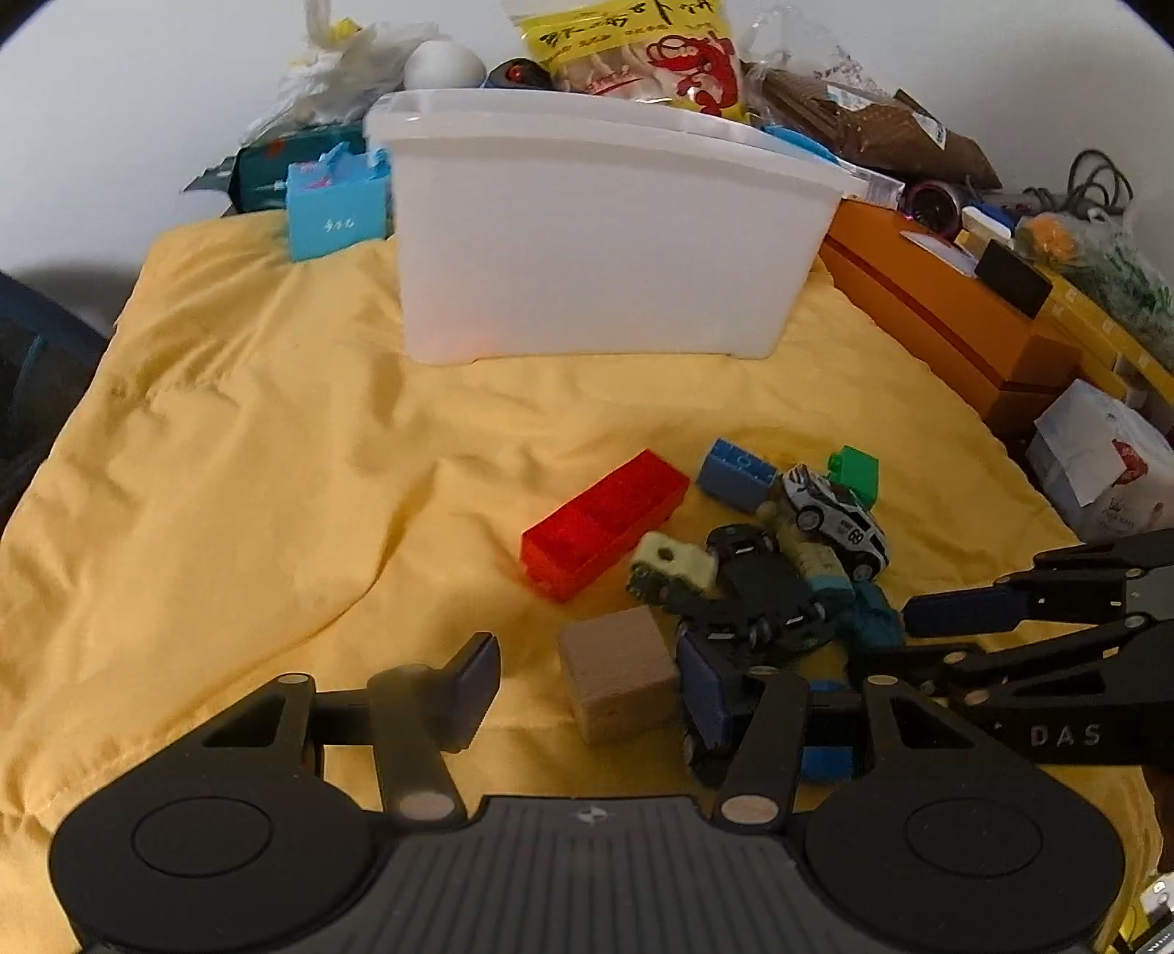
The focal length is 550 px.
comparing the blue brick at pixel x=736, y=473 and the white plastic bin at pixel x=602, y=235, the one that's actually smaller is the blue brick.
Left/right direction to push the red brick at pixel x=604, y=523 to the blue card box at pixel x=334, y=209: left.
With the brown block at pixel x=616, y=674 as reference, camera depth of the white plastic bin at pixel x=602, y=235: farther.
